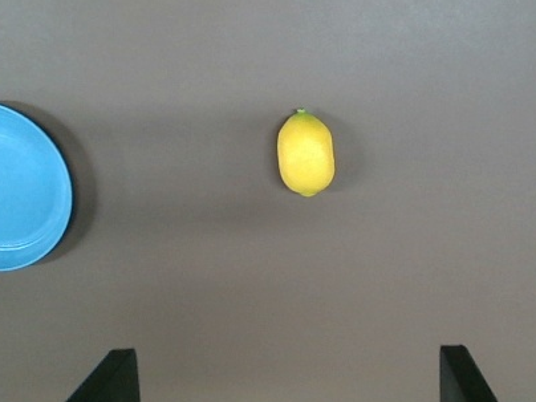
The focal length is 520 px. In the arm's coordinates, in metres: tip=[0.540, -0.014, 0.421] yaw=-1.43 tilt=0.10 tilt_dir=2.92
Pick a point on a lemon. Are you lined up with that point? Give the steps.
Lemon: pixel (304, 138)
Where the gripper would land: (322, 150)
Offset right in the image ≈ -0.019 m
Offset up in the image ≈ 0.012 m
Image right, in the arm's axes = (cos(yaw), sin(yaw)) = (cos(-1.43), sin(-1.43)) = (0.140, -0.990)
Image up, in the arm's axes = (-sin(yaw), cos(yaw)) = (0.990, 0.140)
Move = offset right × image right + offset up × image up = -0.019 × (0.140, -0.990) + 0.012 × (0.990, 0.140) = (0.009, 0.020) m
Target = tip + move = (0.540, -0.014) + (0.009, 0.020) = (0.549, 0.006) m
Distance to move = √(0.009² + 0.020²) = 0.022 m
Lined up (within 0.02 m)? 0.022 ≥ 0.02, so no
